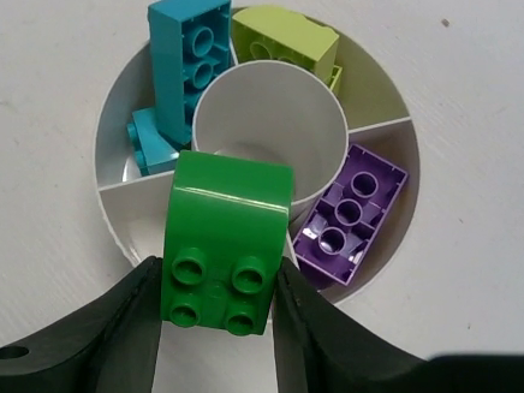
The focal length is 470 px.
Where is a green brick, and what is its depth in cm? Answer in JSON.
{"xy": [220, 245], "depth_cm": 13.6}
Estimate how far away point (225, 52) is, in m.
0.216
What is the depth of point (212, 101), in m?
0.196
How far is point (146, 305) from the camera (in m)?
0.114
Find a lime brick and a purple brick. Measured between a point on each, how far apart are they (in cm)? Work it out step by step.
Lime brick: at (283, 42), depth ≈ 20.7 cm
Purple brick: at (349, 215), depth ≈ 22.6 cm
Difference in the image plane ≈ 8.3 cm
Depth difference = 22.6 - 20.7 = 1.9 cm
Distance = √(difference in the image plane² + depth difference²) = √(8.3² + 1.9²) = 8.5 cm
